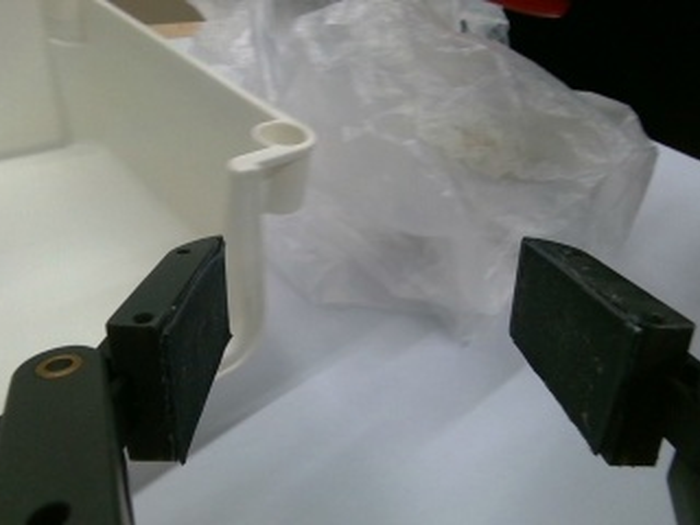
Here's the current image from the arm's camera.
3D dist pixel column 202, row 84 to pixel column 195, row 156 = 31 millimetres
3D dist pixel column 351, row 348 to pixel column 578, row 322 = 117 millimetres
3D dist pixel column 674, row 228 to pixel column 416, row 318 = 202 millimetres
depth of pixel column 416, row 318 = 210 millimetres
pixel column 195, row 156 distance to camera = 197 millimetres
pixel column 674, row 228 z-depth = 304 millimetres
